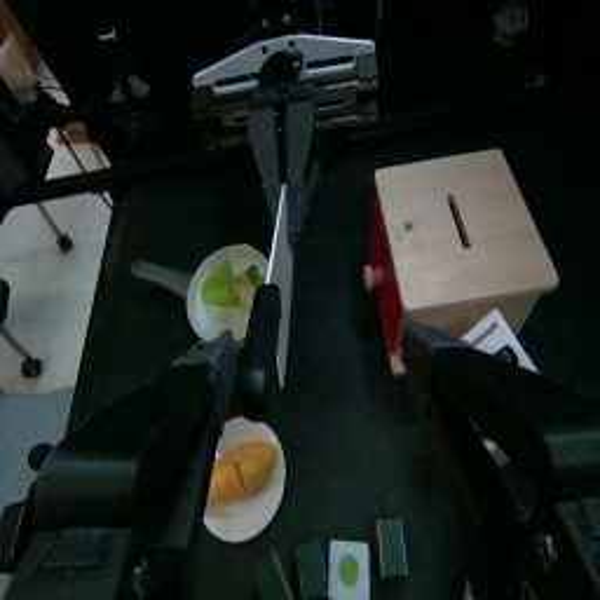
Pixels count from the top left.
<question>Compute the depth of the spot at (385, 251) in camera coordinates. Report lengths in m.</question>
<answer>about 0.426 metres</answer>
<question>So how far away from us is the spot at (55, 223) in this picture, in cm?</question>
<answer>about 173.4 centimetres</answer>
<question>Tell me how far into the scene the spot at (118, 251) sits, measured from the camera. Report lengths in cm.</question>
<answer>about 59.3 centimetres</answer>
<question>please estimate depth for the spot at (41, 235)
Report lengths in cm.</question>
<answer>about 172.0 centimetres</answer>
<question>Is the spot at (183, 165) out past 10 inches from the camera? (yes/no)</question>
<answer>yes</answer>
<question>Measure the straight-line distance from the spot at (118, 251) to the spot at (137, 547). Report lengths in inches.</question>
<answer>about 23.3 inches</answer>
